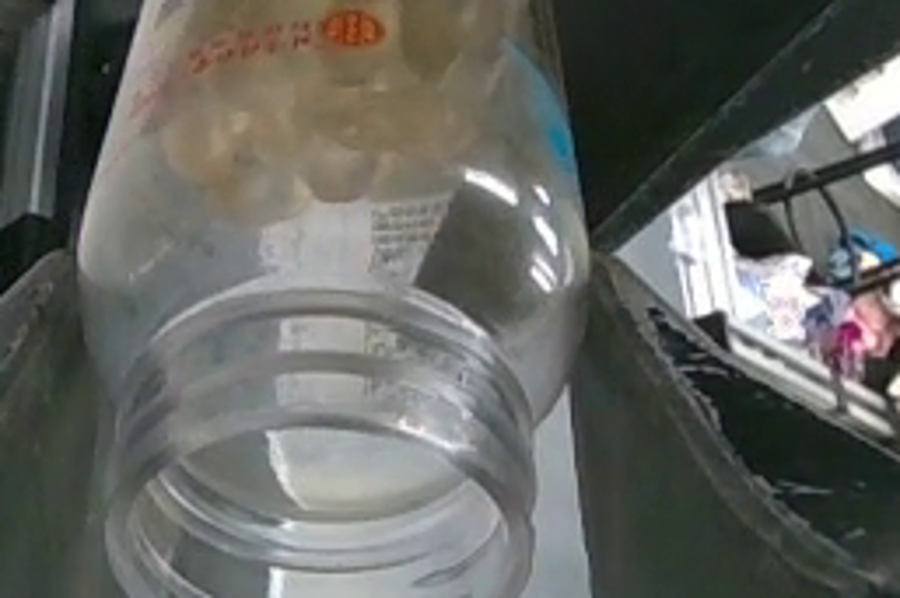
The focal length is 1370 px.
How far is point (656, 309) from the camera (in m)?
0.121
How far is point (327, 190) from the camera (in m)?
0.120
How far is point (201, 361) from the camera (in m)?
0.114
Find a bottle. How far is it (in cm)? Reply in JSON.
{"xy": [330, 243], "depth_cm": 11.8}
